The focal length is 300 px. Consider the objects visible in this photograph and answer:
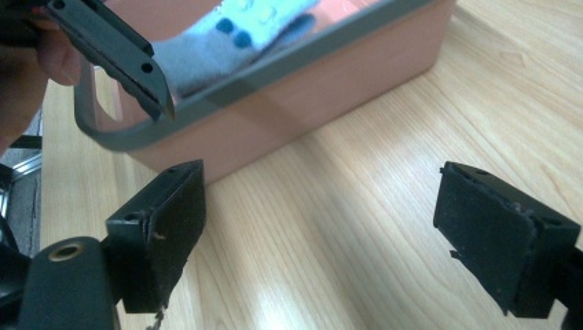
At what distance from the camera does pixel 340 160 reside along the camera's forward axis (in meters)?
0.221

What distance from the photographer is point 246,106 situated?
0.181 metres

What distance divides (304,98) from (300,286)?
121mm

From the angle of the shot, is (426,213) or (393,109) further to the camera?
(393,109)

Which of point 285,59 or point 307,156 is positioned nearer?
point 285,59

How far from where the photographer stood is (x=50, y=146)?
30.1cm

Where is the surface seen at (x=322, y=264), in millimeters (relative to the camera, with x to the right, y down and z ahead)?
(20, 63, 188)

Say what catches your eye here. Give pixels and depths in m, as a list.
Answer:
- cloth [227,41]: 0.208 m

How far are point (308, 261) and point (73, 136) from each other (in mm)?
271

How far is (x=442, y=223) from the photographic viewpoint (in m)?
0.091

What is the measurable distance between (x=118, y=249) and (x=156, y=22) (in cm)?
29.9

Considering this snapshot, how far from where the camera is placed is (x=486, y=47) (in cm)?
24.2

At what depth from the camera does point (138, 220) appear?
2.36 inches

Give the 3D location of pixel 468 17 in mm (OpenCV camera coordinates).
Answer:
(157, -131, 262)

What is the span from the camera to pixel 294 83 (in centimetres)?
18.3

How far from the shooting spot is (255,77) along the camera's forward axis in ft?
0.536

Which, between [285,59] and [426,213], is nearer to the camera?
[285,59]

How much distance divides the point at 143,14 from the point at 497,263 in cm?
33.3
